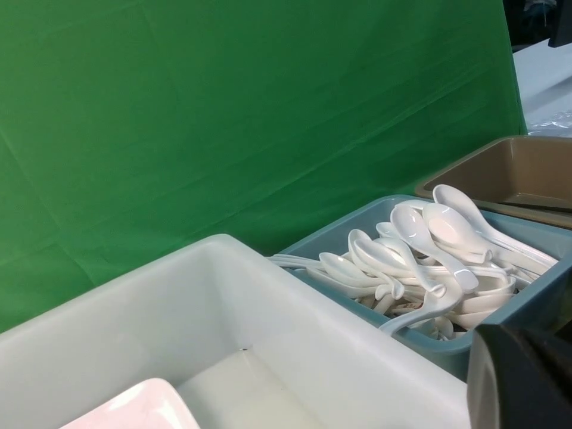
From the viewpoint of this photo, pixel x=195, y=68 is 61.7 cm away.
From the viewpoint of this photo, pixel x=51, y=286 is 59.1 cm away.
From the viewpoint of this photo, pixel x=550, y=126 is 105.4 cm away.
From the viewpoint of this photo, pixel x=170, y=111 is 61.3 cm away.
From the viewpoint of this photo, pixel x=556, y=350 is 8.6 cm away.
